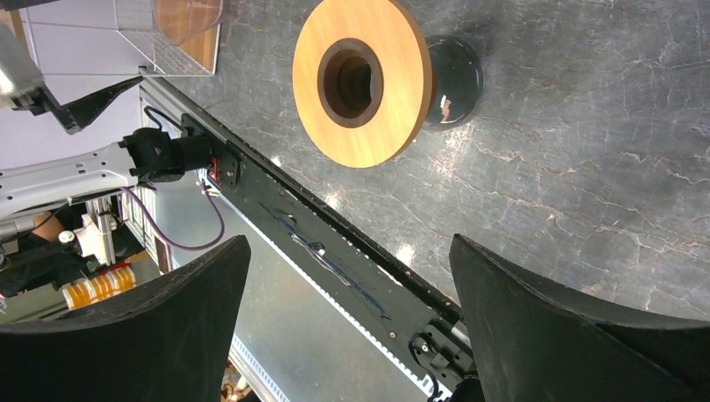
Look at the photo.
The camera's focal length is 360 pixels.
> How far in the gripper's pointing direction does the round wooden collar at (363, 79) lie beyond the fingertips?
about 6.3 in
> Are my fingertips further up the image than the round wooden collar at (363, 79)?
no
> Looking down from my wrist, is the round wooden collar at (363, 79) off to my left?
no
